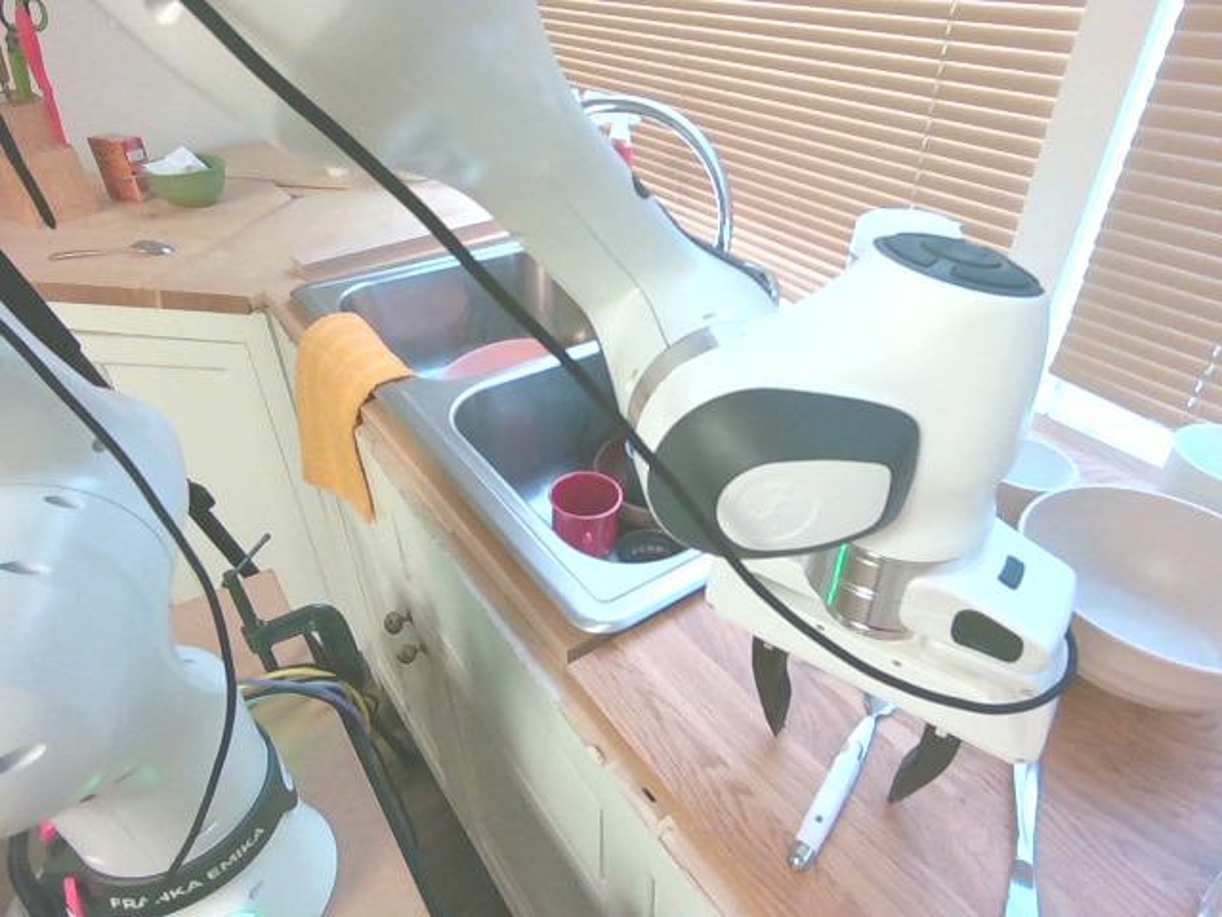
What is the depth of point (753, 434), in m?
0.283
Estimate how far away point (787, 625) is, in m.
0.446
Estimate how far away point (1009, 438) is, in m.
0.312
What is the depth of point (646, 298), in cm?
37.0
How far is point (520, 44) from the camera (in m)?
0.236
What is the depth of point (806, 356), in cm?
29.3
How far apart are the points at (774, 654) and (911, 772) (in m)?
0.103
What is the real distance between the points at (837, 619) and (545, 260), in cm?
25.1
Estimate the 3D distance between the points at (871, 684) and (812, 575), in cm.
8.6
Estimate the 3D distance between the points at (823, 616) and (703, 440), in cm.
18.9
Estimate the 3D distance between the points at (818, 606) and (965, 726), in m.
0.095
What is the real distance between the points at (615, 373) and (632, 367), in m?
0.027
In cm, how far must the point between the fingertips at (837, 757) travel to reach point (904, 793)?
5.0
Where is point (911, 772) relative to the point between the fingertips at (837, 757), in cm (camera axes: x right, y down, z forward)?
2.8, -1.2, -5.3
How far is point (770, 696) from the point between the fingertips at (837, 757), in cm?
6.2
